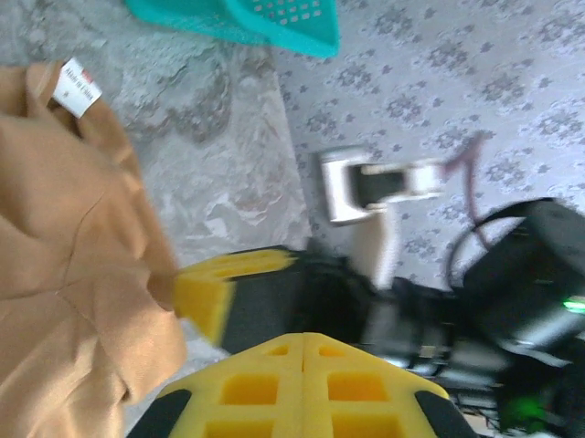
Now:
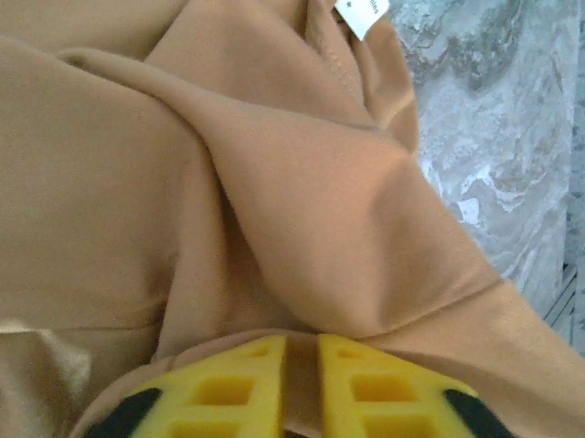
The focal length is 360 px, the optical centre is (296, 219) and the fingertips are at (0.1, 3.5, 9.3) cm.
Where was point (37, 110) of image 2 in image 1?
out of view
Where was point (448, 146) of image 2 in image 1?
[185, 182]
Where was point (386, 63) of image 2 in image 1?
[106, 129]
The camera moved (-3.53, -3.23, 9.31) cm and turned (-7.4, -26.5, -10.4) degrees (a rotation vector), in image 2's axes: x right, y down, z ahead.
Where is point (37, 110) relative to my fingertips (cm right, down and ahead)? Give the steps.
Match in image 1: out of view, so can't triangulate
Estimated depth ≈ 8.4 cm
Right of the camera = (x - centre x) · depth / focal length = (37 - 296) · 8.4 / 360 = -6.0 cm
Down from the camera = (y - centre y) · depth / focal length = (110 - 219) · 8.4 / 360 = -2.5 cm
From the fingertips = (right, down, depth) - fingertips = (-6.0, -2.5, 8.4) - (0.1, 3.5, 9.3) = (-6.1, -6.0, -0.9) cm
Between the fingers? no
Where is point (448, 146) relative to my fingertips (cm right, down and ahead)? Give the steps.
Match in image 1: (185, 182)
Lens distortion: small
Corrected for the turn = (185, 182) rotated by (7.4, 26.5, 10.4) degrees = (367, 131)
Disparity in x = 367 - 448 = -81 px
Pixels from centre = 367 - 296 = 71 px
Depth = (focal length · move right - pixels from centre · move ahead) / disparity = (360 · (-3.53) - 71 · 9.31) / (-81) = (-1270.8 - 661.01) / (-81) = -1931.81 / (-81) = 23.8 cm
Right of the camera = (x - centre x) · depth / focal length = (448 - 296) · 23.8 / 360 = 10.0 cm
Down from the camera = (y - centre y) · depth / focal length = (146 - 219) · 23.8 / 360 = -4.8 cm
From the fingertips = (right, down, depth) - fingertips = (10.0, -4.8, 23.8) - (0.1, 3.5, 9.3) = (9.9, -8.3, 14.5) cm
Between the fingers? no
